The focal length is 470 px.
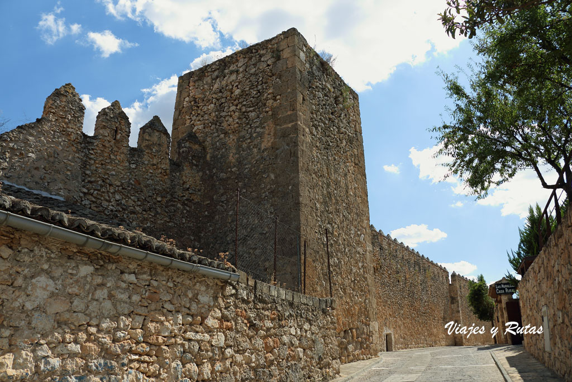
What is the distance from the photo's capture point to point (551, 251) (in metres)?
7.34

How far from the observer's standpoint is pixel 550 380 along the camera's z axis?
7.10m

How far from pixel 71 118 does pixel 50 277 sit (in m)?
5.60

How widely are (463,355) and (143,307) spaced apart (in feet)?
33.4

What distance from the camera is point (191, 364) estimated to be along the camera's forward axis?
5336 millimetres

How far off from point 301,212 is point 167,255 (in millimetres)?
4924

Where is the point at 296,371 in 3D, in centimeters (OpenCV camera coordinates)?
(16, 281, 728)

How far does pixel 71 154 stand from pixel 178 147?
2.81 metres

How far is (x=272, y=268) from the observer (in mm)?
9547

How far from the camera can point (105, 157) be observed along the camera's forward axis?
9383 mm

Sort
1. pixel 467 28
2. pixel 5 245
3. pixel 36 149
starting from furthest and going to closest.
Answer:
pixel 36 149, pixel 467 28, pixel 5 245

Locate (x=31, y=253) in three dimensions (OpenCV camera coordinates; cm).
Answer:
(-220, 54, 404)

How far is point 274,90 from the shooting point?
11.0 m

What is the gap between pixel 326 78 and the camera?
12.4 m

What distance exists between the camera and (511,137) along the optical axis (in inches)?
461

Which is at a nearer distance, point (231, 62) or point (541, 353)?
point (541, 353)

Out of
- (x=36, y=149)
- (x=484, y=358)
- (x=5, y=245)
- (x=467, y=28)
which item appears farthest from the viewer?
(x=484, y=358)

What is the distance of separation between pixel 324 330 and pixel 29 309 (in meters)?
5.60

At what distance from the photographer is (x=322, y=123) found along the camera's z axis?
11.6 meters

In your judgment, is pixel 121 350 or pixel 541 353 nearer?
pixel 121 350

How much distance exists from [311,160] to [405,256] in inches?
495

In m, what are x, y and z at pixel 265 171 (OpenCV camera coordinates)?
(-0.45, -0.42, 10.42)

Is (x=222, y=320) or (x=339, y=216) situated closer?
(x=222, y=320)
